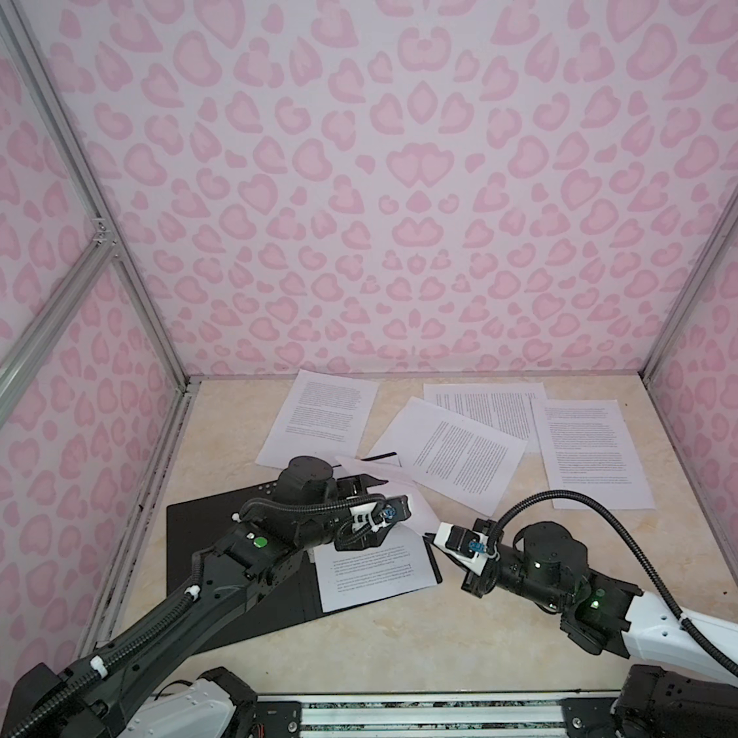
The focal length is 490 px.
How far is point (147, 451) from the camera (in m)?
1.13
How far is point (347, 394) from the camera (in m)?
1.20
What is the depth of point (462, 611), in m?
0.86
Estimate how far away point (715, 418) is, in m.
1.04
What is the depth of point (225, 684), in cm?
65.7
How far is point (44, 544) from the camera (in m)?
0.80
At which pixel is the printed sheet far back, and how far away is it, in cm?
(521, 405), 117.5 cm
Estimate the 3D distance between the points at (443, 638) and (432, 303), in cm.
69.4
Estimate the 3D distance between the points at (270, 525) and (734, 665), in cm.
50.4
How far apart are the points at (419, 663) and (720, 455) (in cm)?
75.0
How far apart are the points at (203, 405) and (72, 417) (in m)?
0.34
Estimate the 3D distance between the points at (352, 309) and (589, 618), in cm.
79.6
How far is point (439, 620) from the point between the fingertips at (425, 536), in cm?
21.9
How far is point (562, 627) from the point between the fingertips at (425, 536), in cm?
22.0
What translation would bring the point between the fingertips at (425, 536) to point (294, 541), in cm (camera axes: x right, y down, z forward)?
-17.0, -2.8, -13.8
